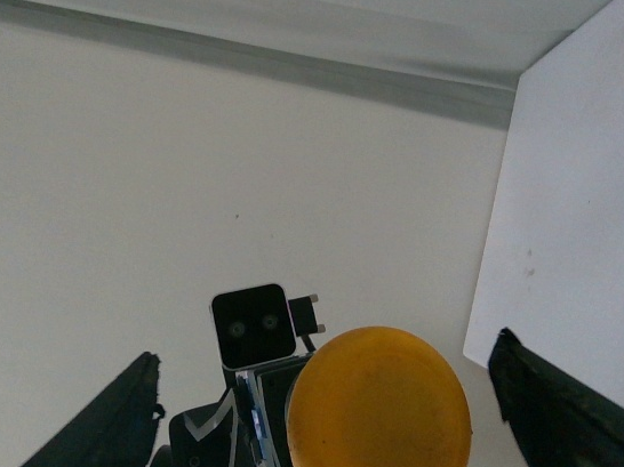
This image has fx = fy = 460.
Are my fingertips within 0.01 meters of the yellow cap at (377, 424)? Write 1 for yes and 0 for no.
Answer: 0
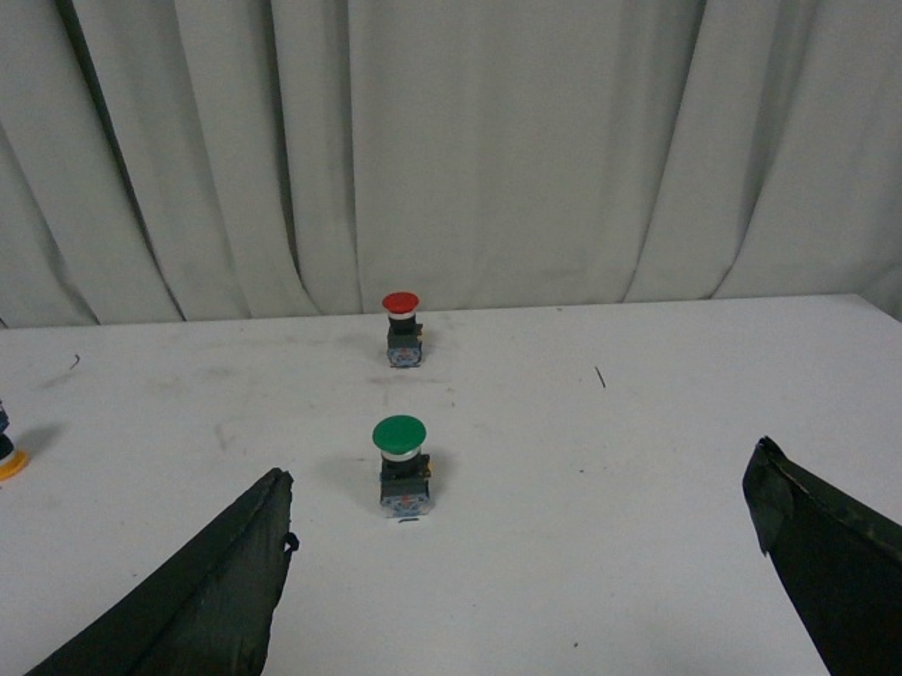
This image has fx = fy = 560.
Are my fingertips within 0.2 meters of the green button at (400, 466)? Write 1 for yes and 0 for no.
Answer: 0
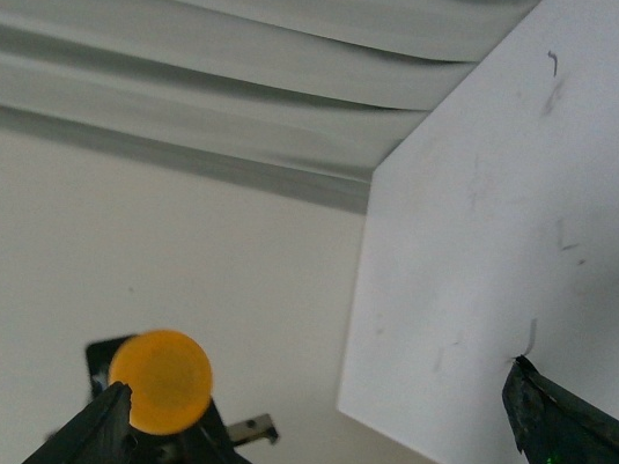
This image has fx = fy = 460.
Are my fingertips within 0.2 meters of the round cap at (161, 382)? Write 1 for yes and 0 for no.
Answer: 1
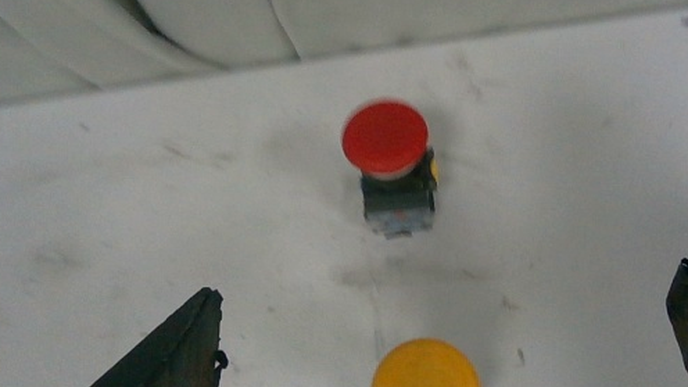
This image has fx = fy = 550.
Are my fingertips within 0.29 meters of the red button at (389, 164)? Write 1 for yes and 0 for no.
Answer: 1
